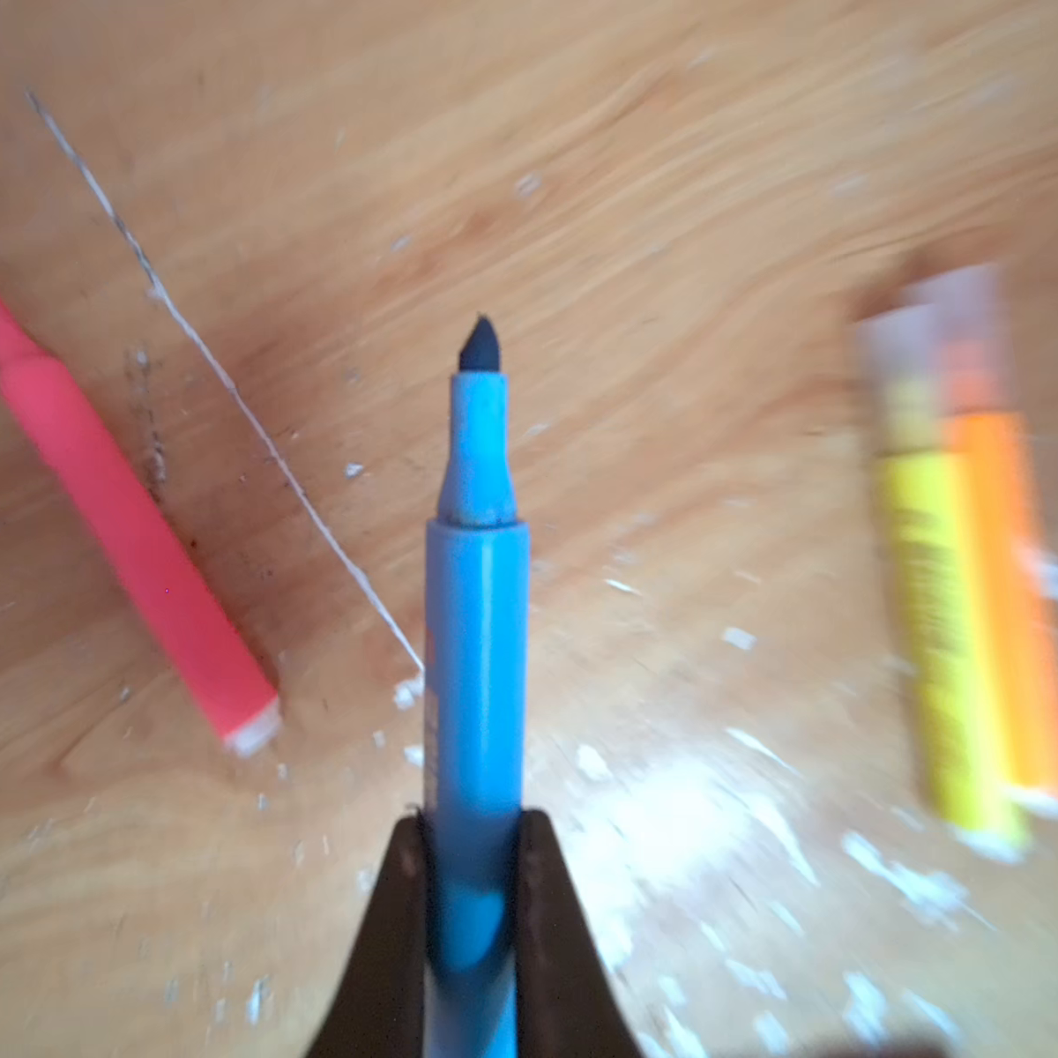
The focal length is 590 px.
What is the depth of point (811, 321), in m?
0.168
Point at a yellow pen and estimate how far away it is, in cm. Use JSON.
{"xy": [926, 490], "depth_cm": 15.6}
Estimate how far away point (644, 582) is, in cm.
16.2
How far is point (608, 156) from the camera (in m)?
0.163
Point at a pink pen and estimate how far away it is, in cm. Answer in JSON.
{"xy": [174, 600], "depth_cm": 14.1}
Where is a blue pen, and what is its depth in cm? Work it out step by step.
Position in the image: (479, 538)
Edges: (427, 686), (524, 688)
Apparent size = √((524 - 427)² + (688 - 686)²) = 97 px
True size ≈ 1.3 cm
Depth = focal length × true size / apparent size = 590 × 1.3 / 97 = 7.9 cm
